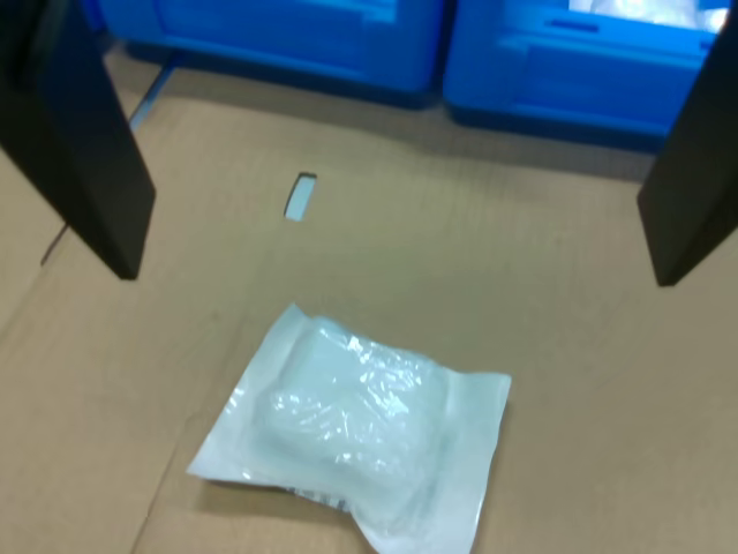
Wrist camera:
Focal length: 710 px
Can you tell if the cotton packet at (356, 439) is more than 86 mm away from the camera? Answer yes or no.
yes

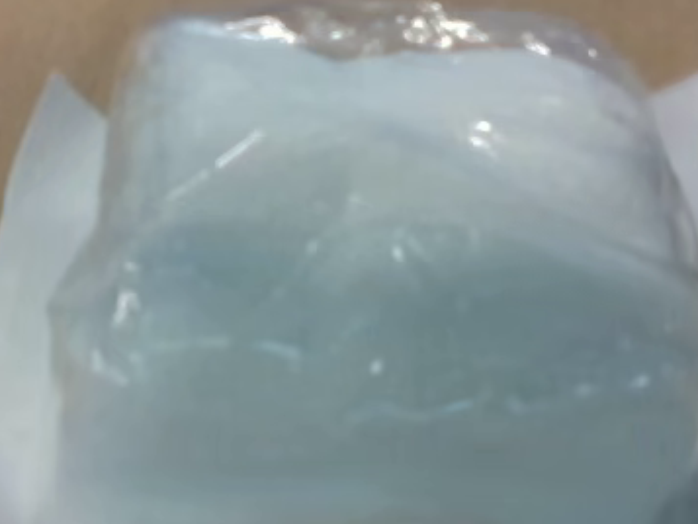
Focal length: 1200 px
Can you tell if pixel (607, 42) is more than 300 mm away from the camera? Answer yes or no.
no

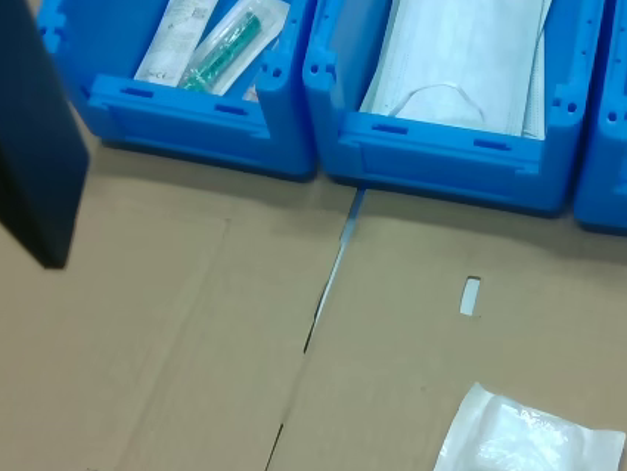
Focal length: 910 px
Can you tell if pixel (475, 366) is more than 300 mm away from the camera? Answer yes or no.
yes

